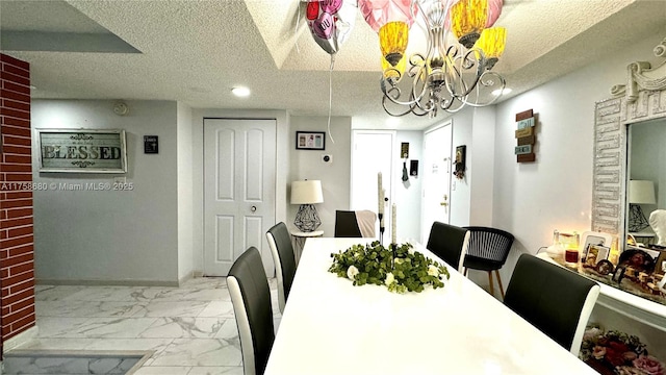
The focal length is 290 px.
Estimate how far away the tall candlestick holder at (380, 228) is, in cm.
166.2
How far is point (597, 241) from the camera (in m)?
1.892
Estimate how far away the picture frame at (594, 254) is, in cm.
182.9
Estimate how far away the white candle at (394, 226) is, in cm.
143.9
